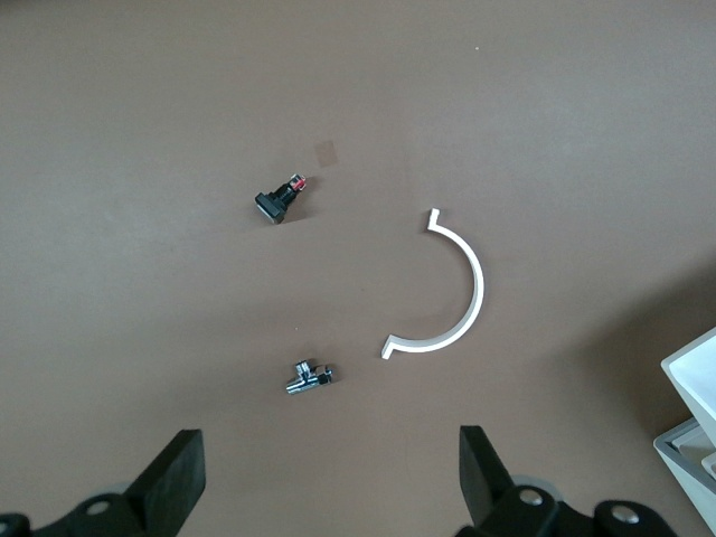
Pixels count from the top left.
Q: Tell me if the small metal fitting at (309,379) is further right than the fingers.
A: No
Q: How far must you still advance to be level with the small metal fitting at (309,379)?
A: 14.7 in
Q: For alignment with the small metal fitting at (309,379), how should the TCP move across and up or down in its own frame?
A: Left: 2.2 in / down: 4.1 in
